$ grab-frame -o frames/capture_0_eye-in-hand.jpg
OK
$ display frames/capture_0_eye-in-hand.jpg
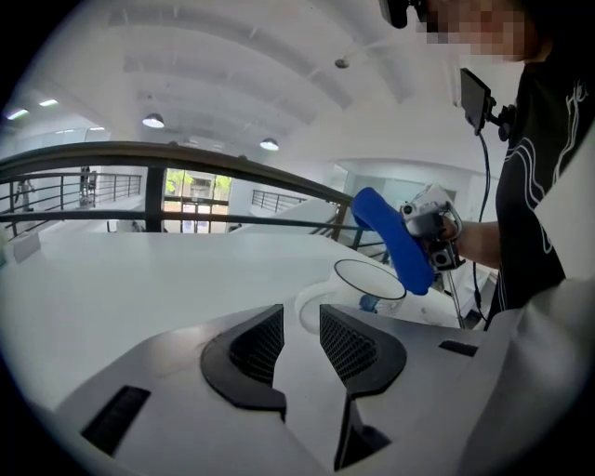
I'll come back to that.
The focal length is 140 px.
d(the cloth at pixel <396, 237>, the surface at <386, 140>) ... 11.6ft
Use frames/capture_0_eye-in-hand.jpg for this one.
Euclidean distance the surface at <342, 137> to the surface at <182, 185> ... 20.3ft
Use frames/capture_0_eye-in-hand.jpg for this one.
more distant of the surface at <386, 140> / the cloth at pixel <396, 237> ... the surface at <386, 140>
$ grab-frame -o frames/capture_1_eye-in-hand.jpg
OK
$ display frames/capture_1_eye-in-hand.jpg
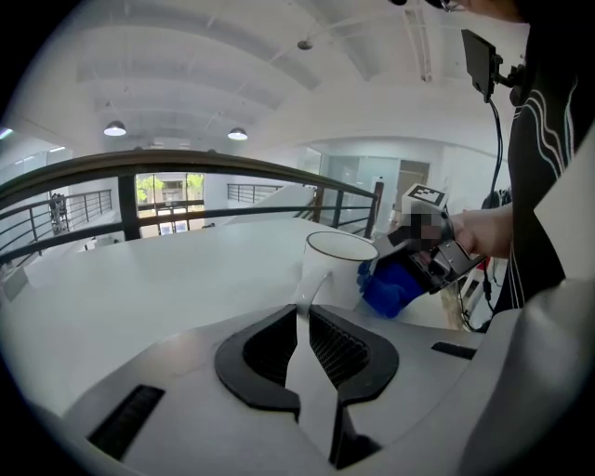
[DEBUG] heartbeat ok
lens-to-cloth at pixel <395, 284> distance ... 0.5ft
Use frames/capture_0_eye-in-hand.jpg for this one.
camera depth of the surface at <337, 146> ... 11.1ft
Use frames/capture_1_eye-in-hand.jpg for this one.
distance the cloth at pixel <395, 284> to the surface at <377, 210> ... 9.4ft
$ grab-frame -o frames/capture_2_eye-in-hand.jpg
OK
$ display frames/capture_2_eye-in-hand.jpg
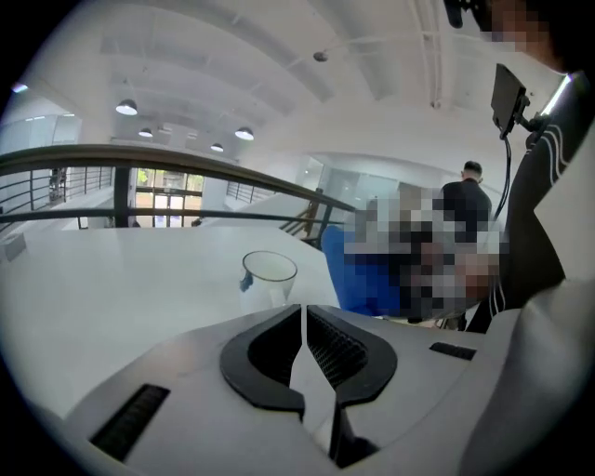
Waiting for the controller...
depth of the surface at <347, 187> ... 15.6ft
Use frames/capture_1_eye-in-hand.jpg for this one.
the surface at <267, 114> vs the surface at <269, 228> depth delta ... 10.9ft
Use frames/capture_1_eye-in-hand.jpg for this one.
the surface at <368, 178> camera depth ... 13.6ft
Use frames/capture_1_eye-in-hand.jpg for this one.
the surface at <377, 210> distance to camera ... 8.5ft
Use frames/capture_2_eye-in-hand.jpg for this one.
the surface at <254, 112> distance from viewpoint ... 12.1ft
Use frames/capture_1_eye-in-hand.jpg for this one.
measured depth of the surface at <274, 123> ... 12.4ft
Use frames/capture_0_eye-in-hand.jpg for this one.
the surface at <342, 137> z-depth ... 10.5ft
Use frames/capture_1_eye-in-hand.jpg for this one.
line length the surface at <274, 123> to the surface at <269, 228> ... 16.2ft
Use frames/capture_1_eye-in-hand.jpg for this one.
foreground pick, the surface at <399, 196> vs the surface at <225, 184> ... the surface at <399, 196>
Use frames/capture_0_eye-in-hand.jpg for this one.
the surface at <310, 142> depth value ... 13.4ft
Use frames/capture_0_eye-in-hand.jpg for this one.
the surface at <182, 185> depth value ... 15.2ft
